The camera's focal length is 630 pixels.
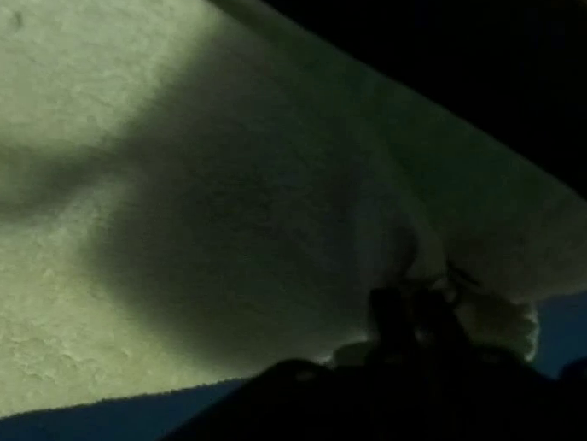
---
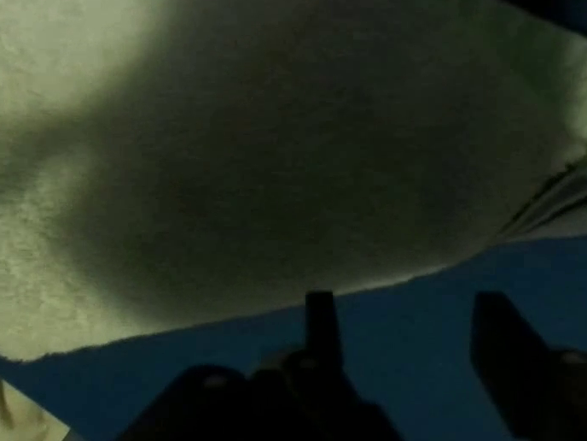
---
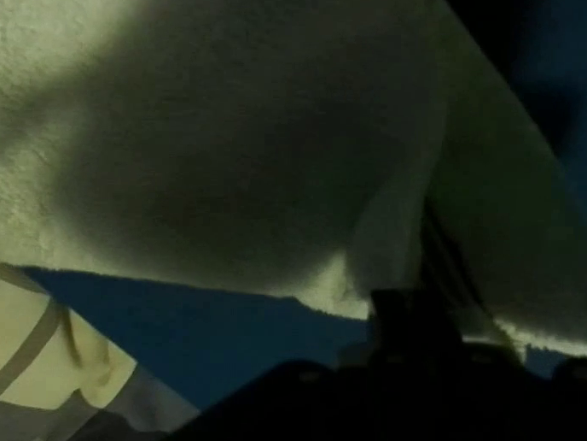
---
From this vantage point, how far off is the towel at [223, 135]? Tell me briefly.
I'd say 17.6 centimetres.

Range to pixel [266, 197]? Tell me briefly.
That's 17.9 centimetres.

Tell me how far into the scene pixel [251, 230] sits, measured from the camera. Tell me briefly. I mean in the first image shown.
16.2 centimetres, roughly.

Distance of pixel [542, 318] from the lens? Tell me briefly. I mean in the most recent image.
Pixel [542, 318] sits about 17.3 centimetres away.

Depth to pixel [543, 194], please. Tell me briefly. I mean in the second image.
18.1 centimetres or so.

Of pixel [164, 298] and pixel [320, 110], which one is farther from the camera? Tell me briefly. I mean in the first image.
Pixel [164, 298] is more distant.

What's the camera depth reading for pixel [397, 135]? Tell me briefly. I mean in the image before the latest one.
That's 17.0 centimetres.

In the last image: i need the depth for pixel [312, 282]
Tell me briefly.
I'd estimate 18.2 centimetres.

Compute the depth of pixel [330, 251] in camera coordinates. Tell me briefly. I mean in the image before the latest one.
It's about 19.0 centimetres away.

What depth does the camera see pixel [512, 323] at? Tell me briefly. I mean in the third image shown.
About 17.3 centimetres from the camera.

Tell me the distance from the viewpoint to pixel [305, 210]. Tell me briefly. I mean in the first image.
15.7 centimetres from the camera.

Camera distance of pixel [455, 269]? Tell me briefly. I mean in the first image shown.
Estimated at 16.8 centimetres.

